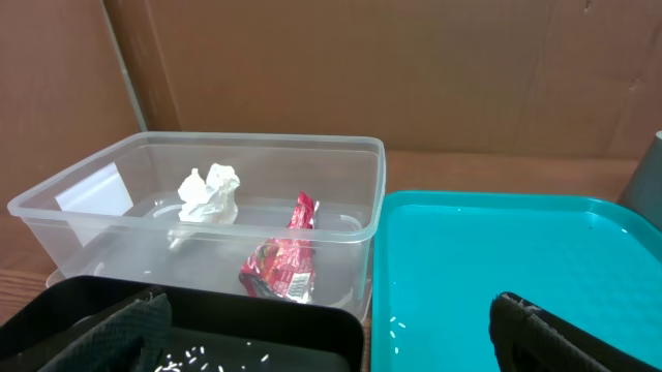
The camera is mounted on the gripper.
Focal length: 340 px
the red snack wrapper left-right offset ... left 45 millimeters
